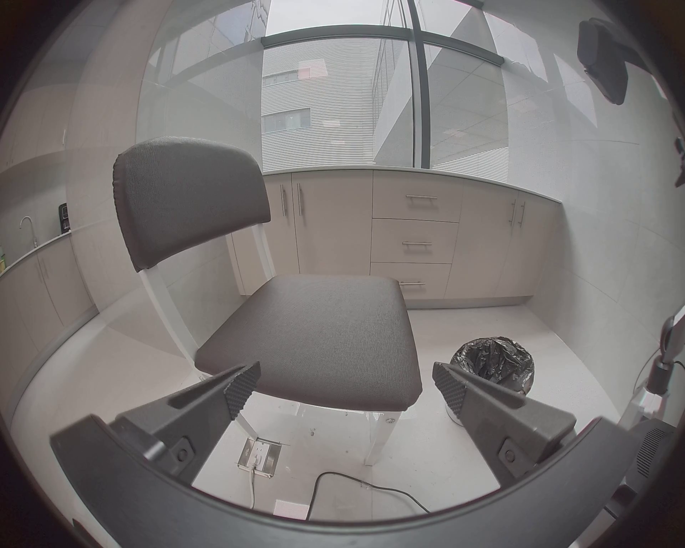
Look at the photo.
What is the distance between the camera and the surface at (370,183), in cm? about 78.1 centimeters
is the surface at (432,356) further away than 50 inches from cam no
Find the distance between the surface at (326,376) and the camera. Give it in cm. about 23.3 centimeters
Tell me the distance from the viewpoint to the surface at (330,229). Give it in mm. about 879 millimeters
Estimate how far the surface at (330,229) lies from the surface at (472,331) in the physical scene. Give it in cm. about 95.7 centimeters
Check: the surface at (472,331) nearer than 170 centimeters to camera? yes
